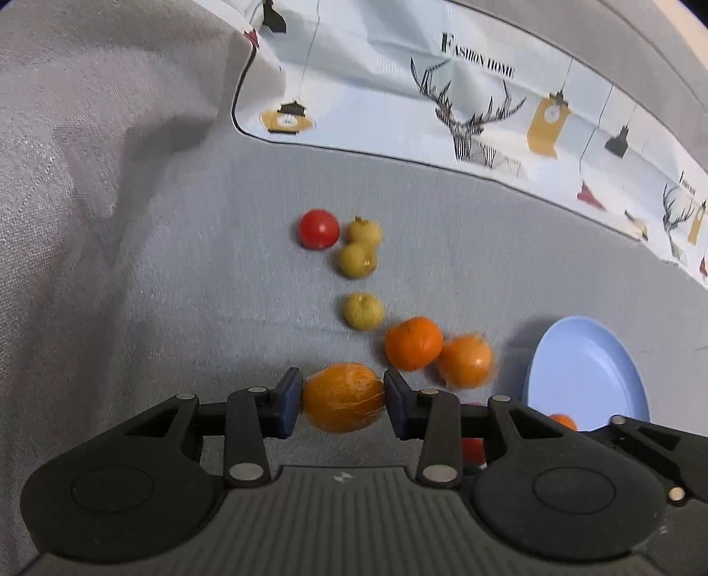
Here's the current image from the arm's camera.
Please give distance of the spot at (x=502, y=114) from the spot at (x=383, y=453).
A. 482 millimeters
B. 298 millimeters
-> A. 482 millimeters
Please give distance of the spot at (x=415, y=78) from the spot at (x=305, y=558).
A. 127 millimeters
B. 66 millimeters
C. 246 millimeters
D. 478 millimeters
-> D. 478 millimeters
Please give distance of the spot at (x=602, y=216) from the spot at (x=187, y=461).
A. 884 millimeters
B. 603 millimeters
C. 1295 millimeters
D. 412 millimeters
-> B. 603 millimeters
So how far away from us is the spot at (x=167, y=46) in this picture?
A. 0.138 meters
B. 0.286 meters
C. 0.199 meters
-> A. 0.138 meters
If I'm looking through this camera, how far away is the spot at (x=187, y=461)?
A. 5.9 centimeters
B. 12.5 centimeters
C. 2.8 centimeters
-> A. 5.9 centimeters
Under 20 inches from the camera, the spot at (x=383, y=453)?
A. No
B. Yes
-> B. Yes
